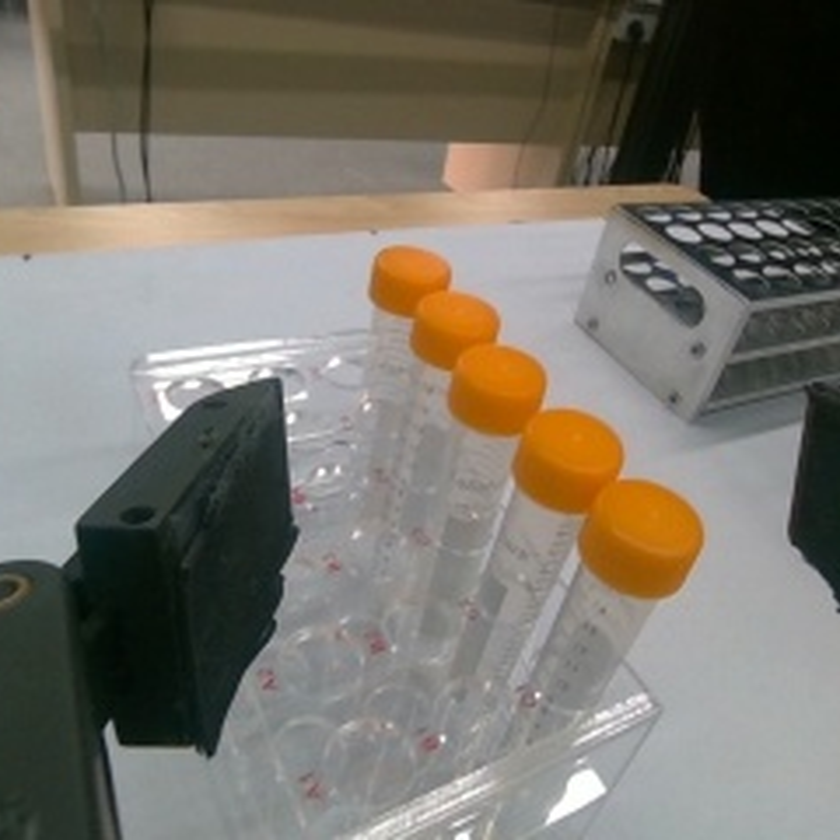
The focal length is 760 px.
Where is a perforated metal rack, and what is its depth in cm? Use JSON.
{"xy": [750, 299], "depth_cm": 34.3}
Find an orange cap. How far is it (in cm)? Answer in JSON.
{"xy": [572, 456], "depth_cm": 14.7}
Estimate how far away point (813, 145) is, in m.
1.312
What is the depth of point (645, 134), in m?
1.539
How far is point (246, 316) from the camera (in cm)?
38.5
